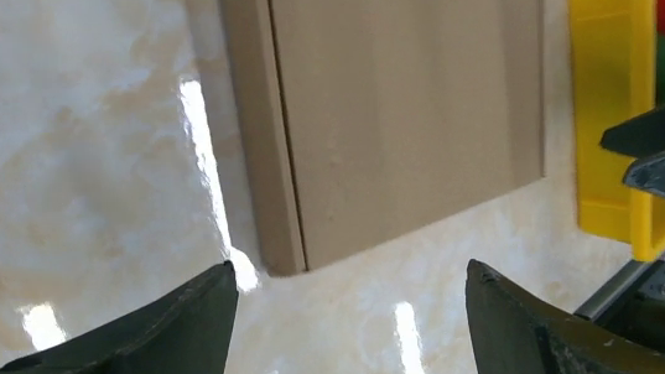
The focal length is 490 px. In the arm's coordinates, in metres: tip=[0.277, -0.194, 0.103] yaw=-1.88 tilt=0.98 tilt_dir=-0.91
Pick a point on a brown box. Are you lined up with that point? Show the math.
Brown box: pixel (386, 68)
Where the gripper would land if it went straight down: (224, 237)
Offset right in the image ≈ 0.065 m
Offset up in the image ≈ 0.075 m
Image right, in the arm's axes = (cos(yaw), sin(yaw)) = (cos(-1.88), sin(-1.88)) = (-0.304, -0.953)
Image up, in the arm's axes = (-sin(yaw), cos(yaw)) = (0.953, -0.304)
Move = offset right * image right + offset up * image up = 0.065 * (-0.304, -0.953) + 0.075 * (0.953, -0.304) = (0.052, -0.085) m
Target = tip + move = (0.277, -0.194) + (0.052, -0.085) = (0.329, -0.279) m
Length of the move = sqrt(0.052^2 + (-0.085)^2) = 0.100 m
Lined up (within 0.02 m)? 0.100 >= 0.02, so no
